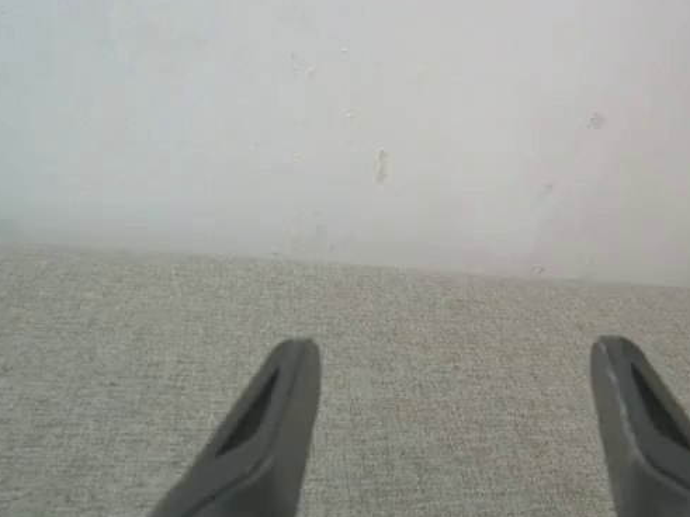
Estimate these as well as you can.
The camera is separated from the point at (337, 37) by 370 millimeters.
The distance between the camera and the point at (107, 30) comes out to 367 millimeters.
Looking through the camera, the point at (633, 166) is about 419 millimeters away.
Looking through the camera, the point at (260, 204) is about 426 millimeters away.
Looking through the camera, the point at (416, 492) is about 190 millimeters away.
